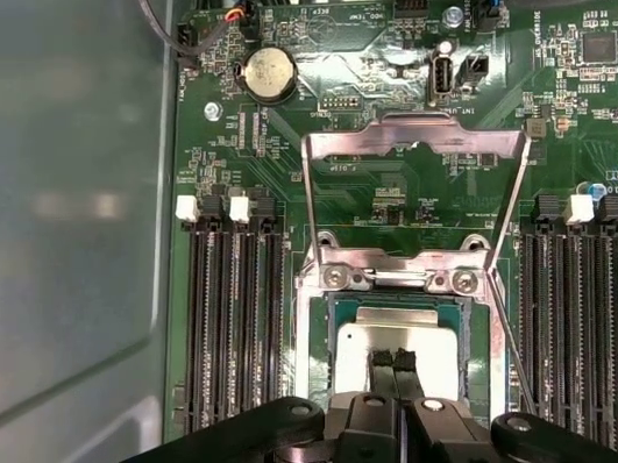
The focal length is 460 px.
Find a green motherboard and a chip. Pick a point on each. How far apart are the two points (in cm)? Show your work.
Green motherboard: at (576, 76), depth ≈ 16.5 cm
Chip: at (599, 44), depth ≈ 16.5 cm
Difference across the image ≈ 1.4 cm
Depth difference = 16.5 - 16.5 = 0.0 cm
Total distance = √(difference across the image² + depth difference²) = √(1.4² + 0.0²) = 1.4 cm
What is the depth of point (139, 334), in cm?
16.7
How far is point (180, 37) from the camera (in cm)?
18.2
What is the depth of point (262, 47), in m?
0.180
